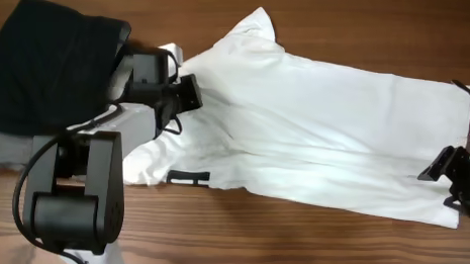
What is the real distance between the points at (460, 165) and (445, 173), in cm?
3.5
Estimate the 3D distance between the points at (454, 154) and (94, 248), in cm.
57.7
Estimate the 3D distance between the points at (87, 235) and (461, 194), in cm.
58.1
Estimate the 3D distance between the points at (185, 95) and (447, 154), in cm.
48.4
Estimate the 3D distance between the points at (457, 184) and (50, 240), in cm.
60.6
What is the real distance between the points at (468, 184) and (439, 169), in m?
0.055
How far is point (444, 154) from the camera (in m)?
0.785
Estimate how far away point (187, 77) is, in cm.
86.7
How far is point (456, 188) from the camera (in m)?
0.766
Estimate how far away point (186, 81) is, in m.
0.870
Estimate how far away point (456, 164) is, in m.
0.763
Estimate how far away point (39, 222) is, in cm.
49.8
